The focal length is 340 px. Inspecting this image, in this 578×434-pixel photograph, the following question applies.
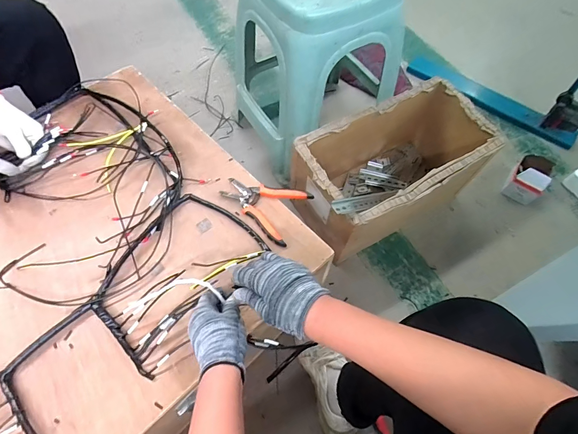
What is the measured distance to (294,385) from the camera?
75.9cm

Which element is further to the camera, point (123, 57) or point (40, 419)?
point (123, 57)

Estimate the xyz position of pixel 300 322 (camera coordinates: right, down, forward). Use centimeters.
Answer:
(1.3, 11.9, 38.8)

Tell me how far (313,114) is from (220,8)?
35.22 inches

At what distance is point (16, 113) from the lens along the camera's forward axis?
64.1cm

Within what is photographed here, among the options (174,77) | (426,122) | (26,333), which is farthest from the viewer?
(174,77)

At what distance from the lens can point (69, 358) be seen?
503mm

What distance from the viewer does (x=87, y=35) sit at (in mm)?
1410

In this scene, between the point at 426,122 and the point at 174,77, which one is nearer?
the point at 426,122

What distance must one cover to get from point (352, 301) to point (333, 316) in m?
0.482

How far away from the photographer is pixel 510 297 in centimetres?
120.2

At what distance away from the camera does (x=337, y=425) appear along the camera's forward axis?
67.3cm

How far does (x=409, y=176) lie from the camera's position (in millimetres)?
1022

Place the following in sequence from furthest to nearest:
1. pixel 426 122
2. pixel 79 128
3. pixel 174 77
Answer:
pixel 174 77 → pixel 426 122 → pixel 79 128

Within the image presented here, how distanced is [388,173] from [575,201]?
0.573 metres

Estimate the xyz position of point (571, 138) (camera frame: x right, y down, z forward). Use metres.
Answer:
(0.926, -0.259, 1.122)

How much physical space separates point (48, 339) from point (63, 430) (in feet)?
0.428

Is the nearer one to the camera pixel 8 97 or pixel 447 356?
pixel 447 356

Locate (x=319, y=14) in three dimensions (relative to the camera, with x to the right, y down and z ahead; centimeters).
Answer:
(5.8, -38.7, 65.2)

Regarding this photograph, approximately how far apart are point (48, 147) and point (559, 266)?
140.3cm

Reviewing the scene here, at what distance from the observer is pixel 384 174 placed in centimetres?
100.1

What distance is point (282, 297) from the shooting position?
15.80 inches

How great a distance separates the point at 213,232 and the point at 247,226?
62 millimetres
